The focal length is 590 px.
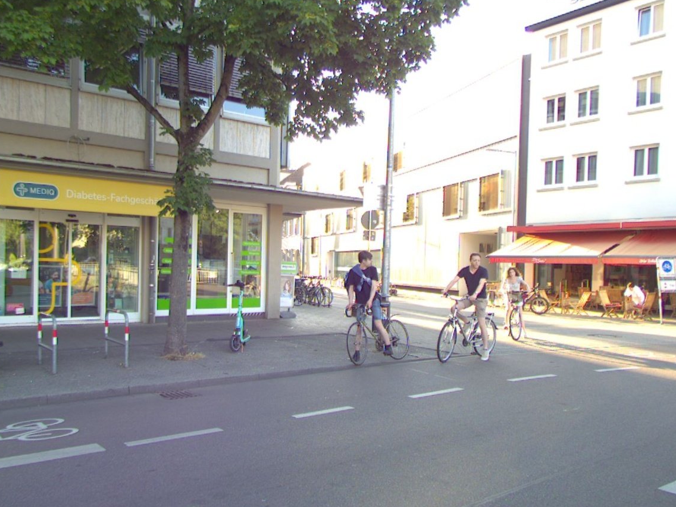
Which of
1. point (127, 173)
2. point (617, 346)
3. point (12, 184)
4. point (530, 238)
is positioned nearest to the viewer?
point (12, 184)

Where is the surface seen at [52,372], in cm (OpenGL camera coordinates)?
(-392, -157, -769)

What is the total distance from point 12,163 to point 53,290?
326cm

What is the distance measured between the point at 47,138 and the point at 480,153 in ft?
85.0

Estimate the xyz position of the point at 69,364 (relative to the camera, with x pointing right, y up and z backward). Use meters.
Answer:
(-3.92, -1.56, -8.21)

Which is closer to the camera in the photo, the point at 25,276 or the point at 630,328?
the point at 25,276

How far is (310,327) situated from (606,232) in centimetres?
1727

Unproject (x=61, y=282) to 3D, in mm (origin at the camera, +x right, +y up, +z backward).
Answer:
(-6095, -614, -12414)

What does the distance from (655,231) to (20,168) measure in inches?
929

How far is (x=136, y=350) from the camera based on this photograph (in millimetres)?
9703

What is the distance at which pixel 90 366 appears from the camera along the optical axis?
813 centimetres

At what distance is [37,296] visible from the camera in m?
12.0

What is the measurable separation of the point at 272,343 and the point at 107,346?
3086 mm

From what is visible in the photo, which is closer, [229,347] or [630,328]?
[229,347]

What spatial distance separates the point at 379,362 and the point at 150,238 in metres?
6.50

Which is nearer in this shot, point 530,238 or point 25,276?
point 25,276

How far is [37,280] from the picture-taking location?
11975 millimetres

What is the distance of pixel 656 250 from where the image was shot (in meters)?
22.6

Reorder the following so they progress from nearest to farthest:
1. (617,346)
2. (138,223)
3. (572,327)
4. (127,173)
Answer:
(127,173) → (617,346) → (138,223) → (572,327)

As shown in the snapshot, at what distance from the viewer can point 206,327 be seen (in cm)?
1296

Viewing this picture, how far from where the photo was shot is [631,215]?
26462mm

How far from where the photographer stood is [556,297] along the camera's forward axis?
28.7 meters

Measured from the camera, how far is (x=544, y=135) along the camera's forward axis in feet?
96.6
